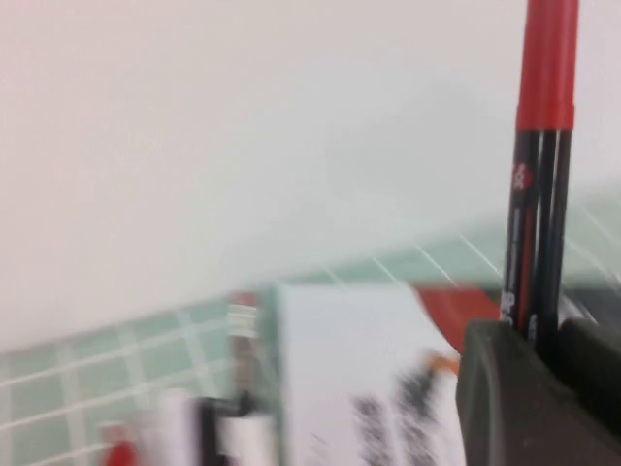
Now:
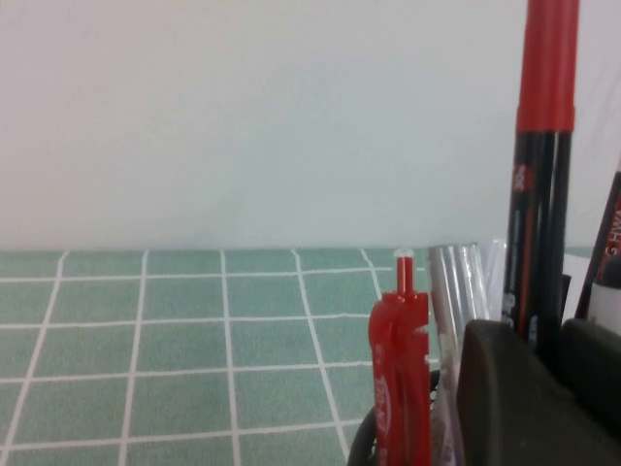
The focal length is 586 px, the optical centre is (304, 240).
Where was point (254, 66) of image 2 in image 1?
[57, 202]
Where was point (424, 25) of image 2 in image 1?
[190, 146]
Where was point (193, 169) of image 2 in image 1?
[27, 286]
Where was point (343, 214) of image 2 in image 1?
[169, 288]
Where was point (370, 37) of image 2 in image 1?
[148, 163]
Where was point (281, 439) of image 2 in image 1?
out of view
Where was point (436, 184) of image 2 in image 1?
[239, 250]
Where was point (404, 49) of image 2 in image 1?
[179, 165]
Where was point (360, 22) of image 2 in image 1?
[136, 155]
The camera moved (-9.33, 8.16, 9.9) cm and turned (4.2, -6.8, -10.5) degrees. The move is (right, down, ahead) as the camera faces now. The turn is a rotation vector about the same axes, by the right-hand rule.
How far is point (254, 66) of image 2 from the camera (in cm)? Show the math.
Same point in image 1: (57, 202)
Lens distortion: small
Without the rotation = (57, 202) rotated by (-4.2, 6.8, 10.5) degrees = (142, 209)
Disparity in y = 209 - 66 = 143 px
Pixels from centre = 209 - 240 = -31 px
Depth = (focal length * move down - pixels from centre * move ahead) / disparity = (586 * 8.16 - (-31) * 9.9) / 143 = (4781.76 - (-306.9)) / 143 = 5088.66 / 143 = 35.6 cm
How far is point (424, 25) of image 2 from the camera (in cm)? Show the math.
Same point in image 1: (190, 146)
Lens distortion: small
Without the rotation = (190, 146) rotated by (-4.2, 6.8, 10.5) degrees = (276, 178)
Disparity in y = 178 - 25 = 153 px
Pixels from centre = 178 - 240 = -62 px
Depth = (focal length * move down - pixels from centre * move ahead) / disparity = (586 * 8.16 - (-62) * 9.9) / 153 = (4781.76 - (-613.8)) / 153 = 5395.56 / 153 = 35.3 cm
